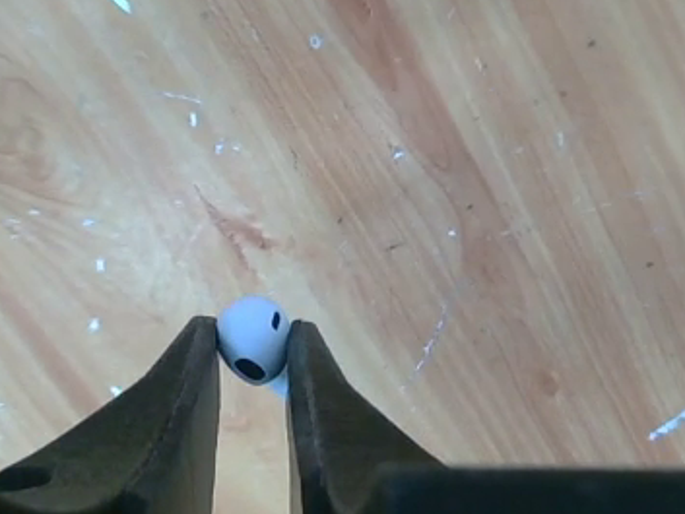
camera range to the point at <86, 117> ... 20.8 centimetres
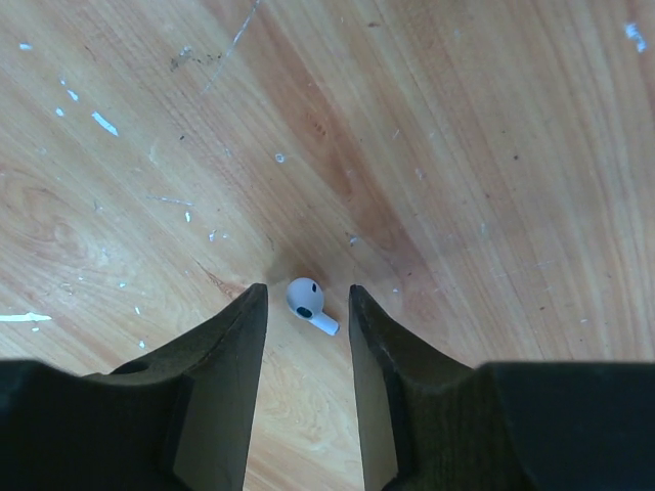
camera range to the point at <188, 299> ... 16.2 centimetres
